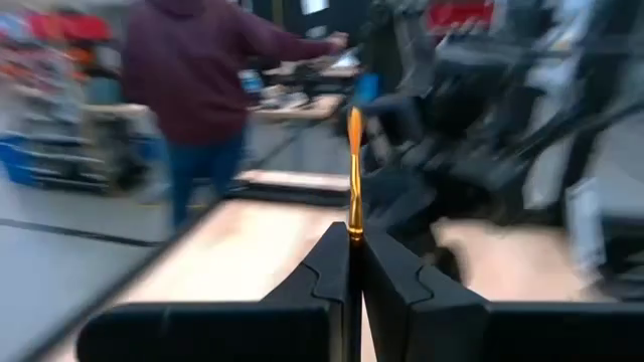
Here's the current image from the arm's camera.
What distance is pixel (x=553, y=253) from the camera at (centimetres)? 58 cm or so.
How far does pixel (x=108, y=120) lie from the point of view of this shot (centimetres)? 268 cm or so.
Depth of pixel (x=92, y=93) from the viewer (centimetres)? Somewhere near 233 cm.
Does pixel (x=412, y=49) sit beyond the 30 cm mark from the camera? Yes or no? Yes
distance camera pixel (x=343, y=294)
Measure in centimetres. Pixel (x=343, y=294) sits about 6 cm away.
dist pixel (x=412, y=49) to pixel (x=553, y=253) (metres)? Just about 0.46 m.
